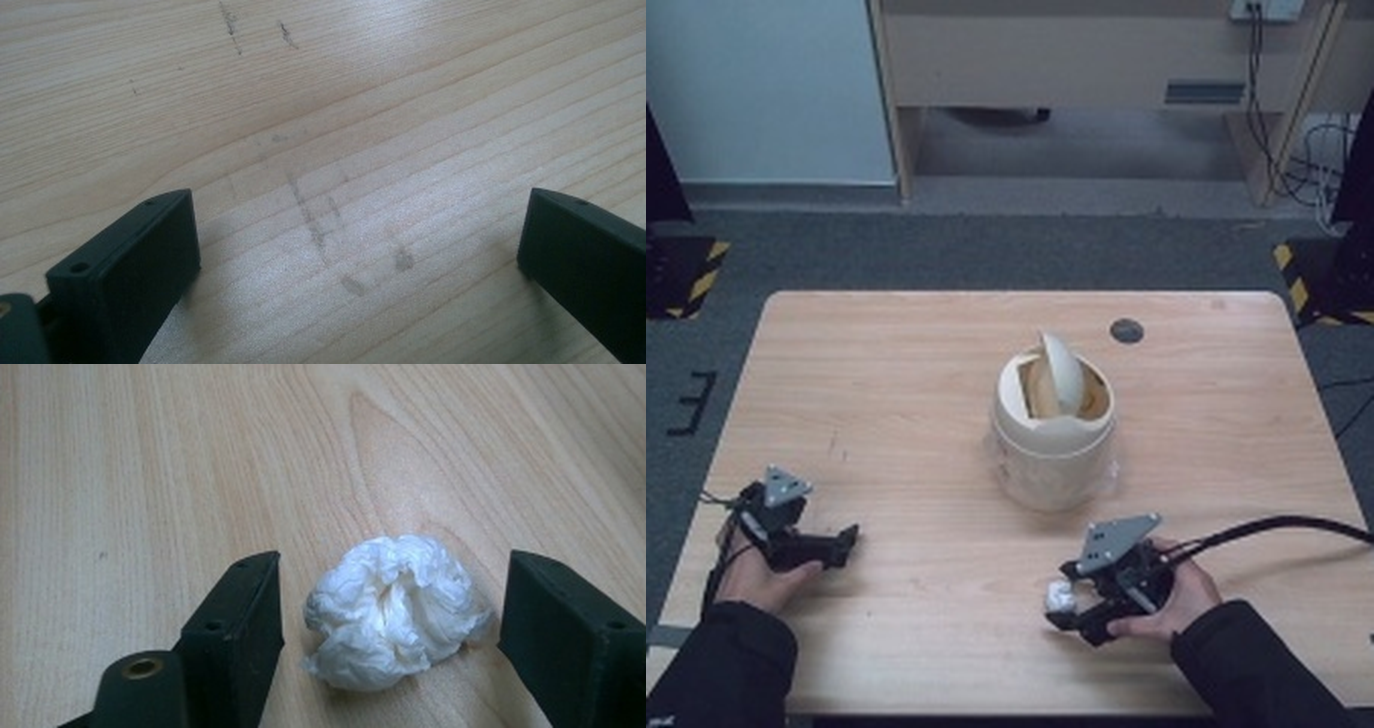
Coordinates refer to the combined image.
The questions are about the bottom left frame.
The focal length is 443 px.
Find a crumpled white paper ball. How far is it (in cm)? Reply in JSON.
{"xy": [393, 610], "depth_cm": 10.1}
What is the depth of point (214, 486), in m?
0.143
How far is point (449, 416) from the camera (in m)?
0.148
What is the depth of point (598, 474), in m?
0.134
